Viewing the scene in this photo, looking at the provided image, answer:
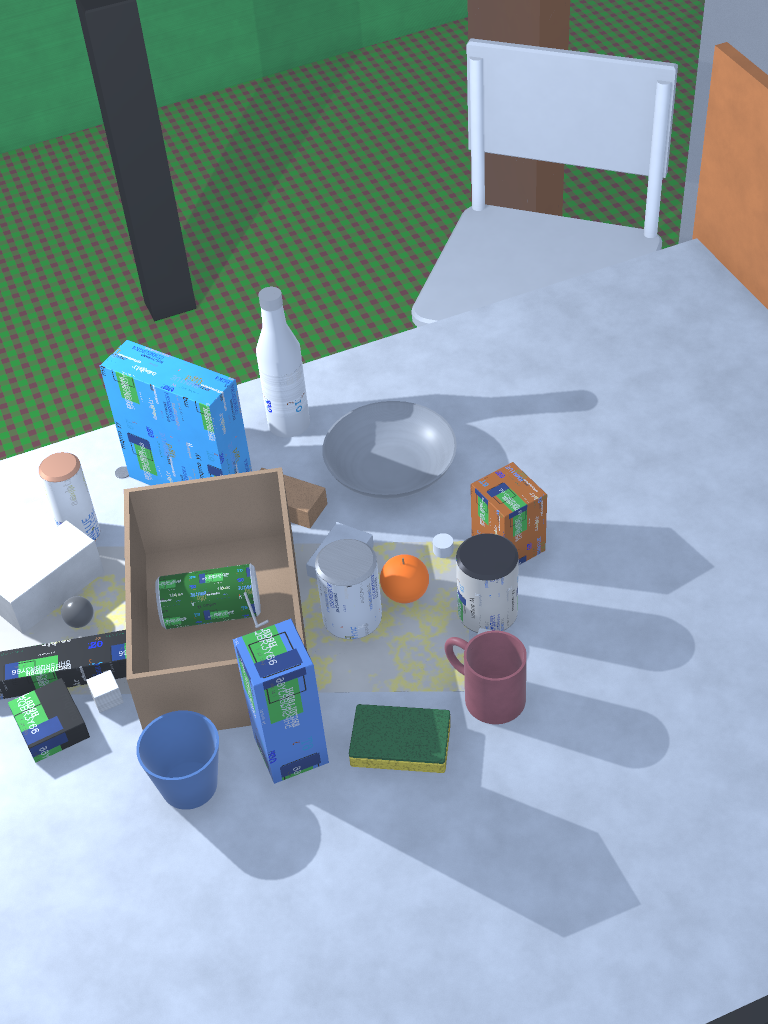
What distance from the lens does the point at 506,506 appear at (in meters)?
1.761

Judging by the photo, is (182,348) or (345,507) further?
(182,348)

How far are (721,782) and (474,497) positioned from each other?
1.508 ft

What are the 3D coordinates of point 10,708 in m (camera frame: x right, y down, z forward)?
(-0.439, 0.231, 1.690)

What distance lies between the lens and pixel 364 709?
65.51 inches

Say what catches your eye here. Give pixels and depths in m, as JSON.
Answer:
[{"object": "bowl", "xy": [389, 449], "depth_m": 1.988}]

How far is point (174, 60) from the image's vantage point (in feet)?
14.131

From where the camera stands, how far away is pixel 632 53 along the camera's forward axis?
443.9 centimetres

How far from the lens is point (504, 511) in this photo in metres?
1.756

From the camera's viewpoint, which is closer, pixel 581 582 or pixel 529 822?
pixel 529 822

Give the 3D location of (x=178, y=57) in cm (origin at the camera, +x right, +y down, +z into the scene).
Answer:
(-61.6, -136.3, 430.6)

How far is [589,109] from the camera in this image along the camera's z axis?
2.880 m

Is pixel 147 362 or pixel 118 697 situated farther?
pixel 147 362

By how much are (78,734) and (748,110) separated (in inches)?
49.21

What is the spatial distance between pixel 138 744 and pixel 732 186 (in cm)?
121.2

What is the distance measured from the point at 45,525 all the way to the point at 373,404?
476 millimetres

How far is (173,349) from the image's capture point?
359.3 centimetres

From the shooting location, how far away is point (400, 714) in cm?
165.6
